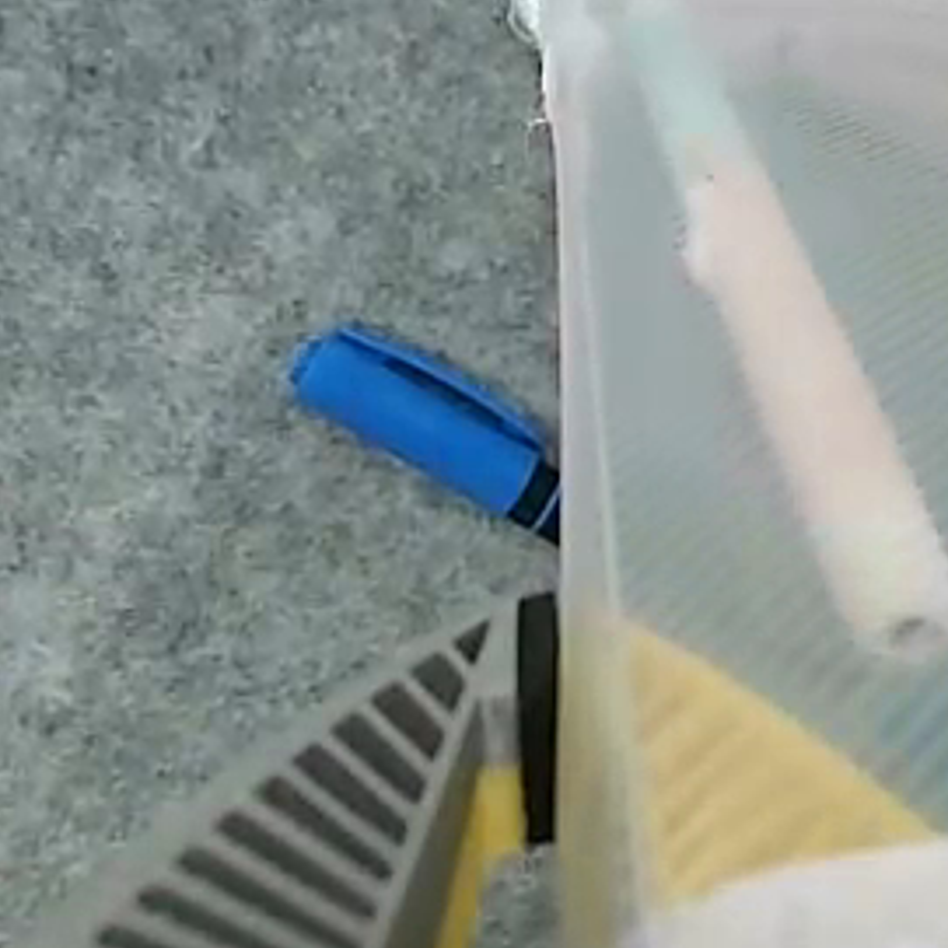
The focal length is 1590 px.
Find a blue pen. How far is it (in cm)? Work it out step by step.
Location: (365, 379)
Edges: (415, 468), (464, 380)
Span in pixels = √((464 - 415)² + (468 - 380)²) = 101 px
Physical span ≈ 1.5 cm
Depth = focal length · physical span / span in pixels = 1590 · 1.5 / 101 = 23.6 cm
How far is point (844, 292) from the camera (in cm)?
18.0
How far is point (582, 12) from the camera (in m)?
0.233
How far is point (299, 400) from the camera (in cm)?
23.2
